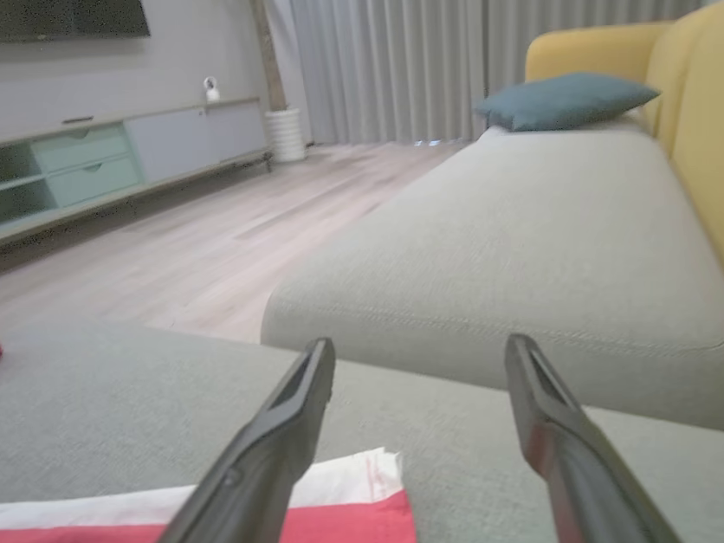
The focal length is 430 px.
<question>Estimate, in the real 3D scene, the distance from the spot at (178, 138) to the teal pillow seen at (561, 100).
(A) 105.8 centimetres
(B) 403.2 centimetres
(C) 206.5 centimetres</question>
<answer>(C)</answer>
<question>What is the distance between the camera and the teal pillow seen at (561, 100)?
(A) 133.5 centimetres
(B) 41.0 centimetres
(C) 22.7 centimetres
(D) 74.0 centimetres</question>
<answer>(A)</answer>
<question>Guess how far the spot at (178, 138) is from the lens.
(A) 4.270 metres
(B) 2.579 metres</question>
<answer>(B)</answer>
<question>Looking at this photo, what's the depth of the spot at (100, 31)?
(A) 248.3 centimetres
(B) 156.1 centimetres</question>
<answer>(A)</answer>
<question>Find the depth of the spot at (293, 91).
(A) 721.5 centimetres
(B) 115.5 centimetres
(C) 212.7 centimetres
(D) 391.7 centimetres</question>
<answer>(D)</answer>
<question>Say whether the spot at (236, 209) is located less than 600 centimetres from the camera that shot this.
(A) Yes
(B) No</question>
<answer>(A)</answer>
